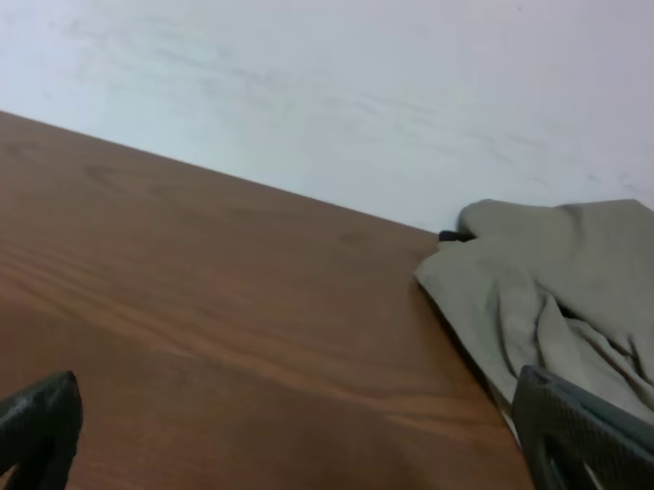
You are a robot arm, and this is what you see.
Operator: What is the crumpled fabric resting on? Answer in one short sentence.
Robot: The fabric is resting on a brown wooden surface.
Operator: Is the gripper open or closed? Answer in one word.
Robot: Open
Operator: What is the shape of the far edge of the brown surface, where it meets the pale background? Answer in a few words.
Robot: A straight, slanting line
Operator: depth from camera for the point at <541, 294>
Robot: The depth at the point at <541, 294> is 428 millimetres.
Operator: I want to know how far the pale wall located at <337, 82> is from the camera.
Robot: The pale wall located at <337, 82> appears at a camera distance of 553 millimetres.
